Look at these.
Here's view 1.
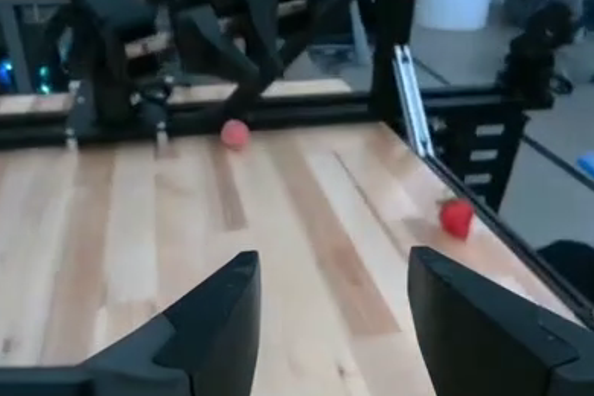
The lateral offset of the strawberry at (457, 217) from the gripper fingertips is 156 millimeters right.
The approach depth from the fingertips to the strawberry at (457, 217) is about 348 millimeters.
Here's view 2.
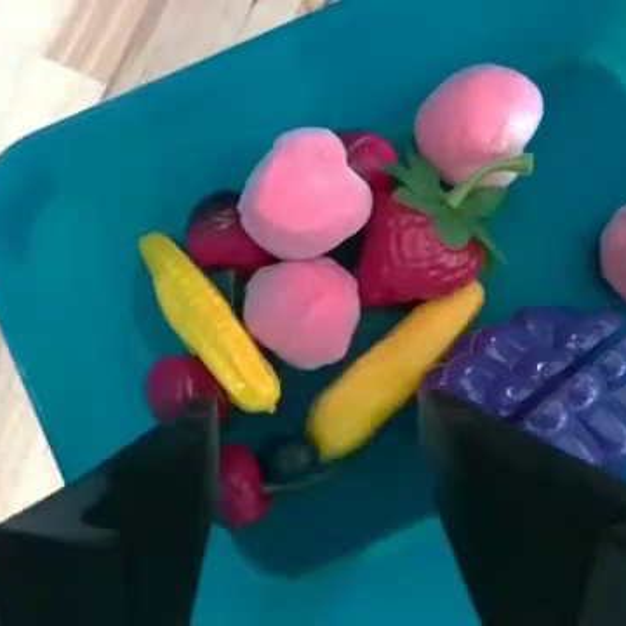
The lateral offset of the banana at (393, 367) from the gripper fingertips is 23 millimeters right.
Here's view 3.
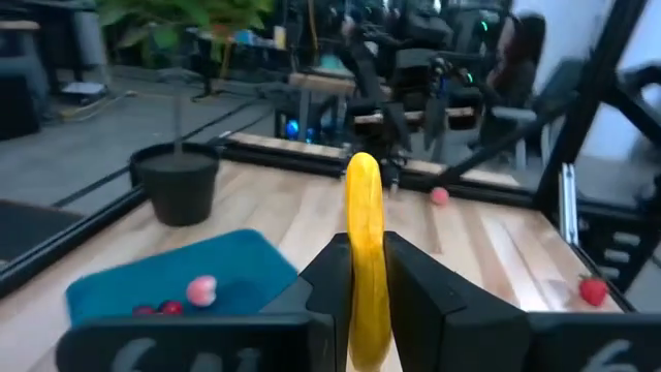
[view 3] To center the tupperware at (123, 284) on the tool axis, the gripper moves 215 millimeters left and 142 millimeters down.
